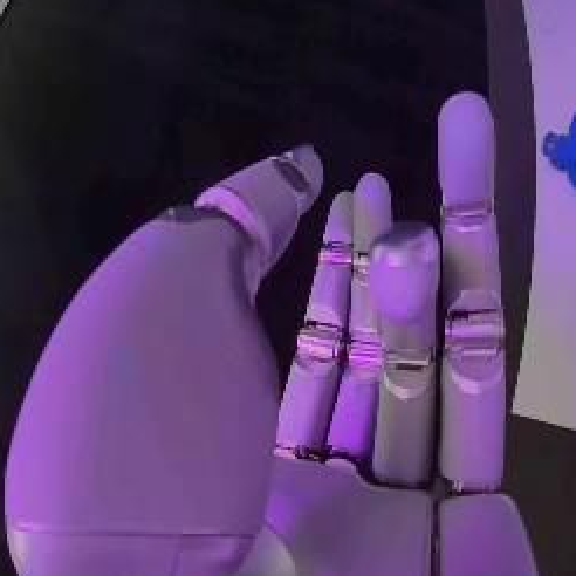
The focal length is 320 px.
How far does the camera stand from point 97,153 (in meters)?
0.631

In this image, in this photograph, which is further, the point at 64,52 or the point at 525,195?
the point at 64,52

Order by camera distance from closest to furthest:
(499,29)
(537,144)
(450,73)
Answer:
(537,144) → (499,29) → (450,73)

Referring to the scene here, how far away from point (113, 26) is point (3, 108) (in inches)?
16.95

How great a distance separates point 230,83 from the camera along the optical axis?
0.625 meters

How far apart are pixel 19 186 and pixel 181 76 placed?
0.504 metres

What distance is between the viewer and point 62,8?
0.703 meters

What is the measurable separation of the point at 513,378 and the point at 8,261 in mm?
986

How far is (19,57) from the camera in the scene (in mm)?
692

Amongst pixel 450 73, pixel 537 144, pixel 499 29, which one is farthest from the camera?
pixel 450 73

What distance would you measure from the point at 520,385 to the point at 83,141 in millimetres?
873

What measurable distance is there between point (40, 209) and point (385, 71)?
0.856 metres

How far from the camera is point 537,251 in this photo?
0.674ft

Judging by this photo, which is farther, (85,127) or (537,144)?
(85,127)

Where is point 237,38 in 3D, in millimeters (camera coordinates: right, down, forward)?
(-110, -463, 639)

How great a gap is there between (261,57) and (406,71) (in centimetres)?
32.1

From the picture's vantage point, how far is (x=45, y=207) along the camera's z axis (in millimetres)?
626

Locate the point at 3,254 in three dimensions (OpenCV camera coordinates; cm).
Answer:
(-74.3, -6.4, 61.8)

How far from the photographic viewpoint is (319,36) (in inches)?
24.71

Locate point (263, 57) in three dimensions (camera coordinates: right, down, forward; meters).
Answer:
(-0.049, -0.409, 0.628)

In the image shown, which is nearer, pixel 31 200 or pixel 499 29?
pixel 499 29

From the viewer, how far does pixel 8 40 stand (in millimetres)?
709

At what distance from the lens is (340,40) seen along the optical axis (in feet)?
2.045
